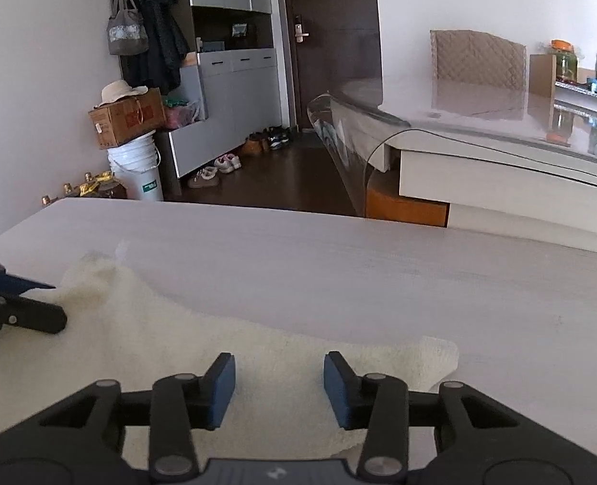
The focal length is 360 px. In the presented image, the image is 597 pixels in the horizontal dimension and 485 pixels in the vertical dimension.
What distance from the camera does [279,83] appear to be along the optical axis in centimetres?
326.4

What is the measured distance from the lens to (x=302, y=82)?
10.918 ft

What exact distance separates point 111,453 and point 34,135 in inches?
81.55

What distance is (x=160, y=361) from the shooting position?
15.6 cm

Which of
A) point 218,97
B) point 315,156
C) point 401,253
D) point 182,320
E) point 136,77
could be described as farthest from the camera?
point 315,156

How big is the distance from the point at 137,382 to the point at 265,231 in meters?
0.193

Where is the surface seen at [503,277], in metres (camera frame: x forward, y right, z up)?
(0.235, 0.155, -0.022)

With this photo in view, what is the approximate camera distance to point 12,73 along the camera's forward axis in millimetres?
1233

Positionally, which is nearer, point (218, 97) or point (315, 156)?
point (218, 97)

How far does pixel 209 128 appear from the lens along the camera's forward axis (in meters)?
2.400

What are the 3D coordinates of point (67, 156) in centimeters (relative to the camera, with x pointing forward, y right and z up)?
(168.7, -130.5, 52.7)

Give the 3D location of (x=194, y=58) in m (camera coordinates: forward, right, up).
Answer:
(2.130, -0.681, 1.274)

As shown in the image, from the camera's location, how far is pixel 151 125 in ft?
6.383

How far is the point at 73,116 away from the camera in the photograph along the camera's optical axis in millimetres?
1678

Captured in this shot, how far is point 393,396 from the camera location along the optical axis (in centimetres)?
8.3

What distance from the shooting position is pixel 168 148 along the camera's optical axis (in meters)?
2.097

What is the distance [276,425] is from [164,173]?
2.272 meters

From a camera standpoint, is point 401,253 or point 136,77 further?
point 136,77

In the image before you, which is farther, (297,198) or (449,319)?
(297,198)

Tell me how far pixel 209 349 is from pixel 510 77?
162.6 centimetres

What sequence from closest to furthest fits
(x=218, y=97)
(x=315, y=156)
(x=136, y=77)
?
1. (x=136, y=77)
2. (x=218, y=97)
3. (x=315, y=156)

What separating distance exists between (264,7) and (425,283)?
3.376 metres

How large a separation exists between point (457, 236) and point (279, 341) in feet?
0.663
